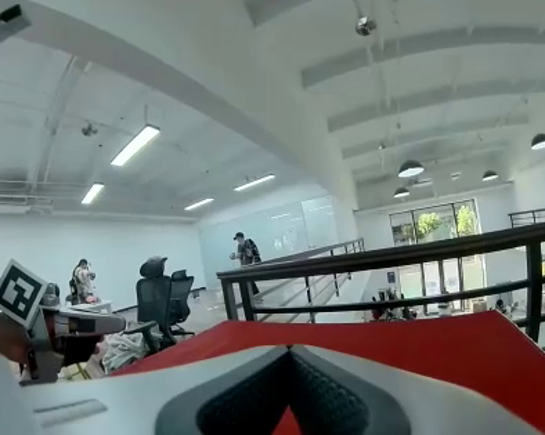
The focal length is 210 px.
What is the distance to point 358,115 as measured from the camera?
4187 mm

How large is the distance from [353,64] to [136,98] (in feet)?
11.126

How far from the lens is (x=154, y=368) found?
56.9 cm

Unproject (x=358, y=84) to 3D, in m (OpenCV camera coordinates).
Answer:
(1.502, -2.453, 3.366)

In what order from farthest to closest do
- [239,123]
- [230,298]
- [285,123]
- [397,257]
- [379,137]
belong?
[379,137] → [285,123] → [239,123] → [230,298] → [397,257]

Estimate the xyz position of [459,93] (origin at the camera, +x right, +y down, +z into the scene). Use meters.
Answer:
(3.711, -2.712, 3.087)

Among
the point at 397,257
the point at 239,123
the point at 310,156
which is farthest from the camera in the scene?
the point at 310,156

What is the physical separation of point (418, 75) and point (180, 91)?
13.190ft

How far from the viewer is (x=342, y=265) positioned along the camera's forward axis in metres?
0.872

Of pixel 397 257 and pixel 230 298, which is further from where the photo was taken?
pixel 230 298

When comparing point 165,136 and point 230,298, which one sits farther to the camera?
point 165,136

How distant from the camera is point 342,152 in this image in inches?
226.99

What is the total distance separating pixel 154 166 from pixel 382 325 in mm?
6038

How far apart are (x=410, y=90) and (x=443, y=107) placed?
102.3 centimetres

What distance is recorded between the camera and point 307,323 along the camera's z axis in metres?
0.800

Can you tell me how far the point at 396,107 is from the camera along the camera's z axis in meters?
3.810

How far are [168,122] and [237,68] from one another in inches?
104.23

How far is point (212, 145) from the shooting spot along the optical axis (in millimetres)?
4923

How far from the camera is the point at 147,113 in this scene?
3315 millimetres

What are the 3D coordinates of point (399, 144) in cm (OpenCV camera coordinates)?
(327.9, -202.5, 491.7)

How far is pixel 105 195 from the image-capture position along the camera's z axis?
17.051ft

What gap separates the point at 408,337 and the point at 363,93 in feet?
14.301

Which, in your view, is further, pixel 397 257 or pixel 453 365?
pixel 397 257
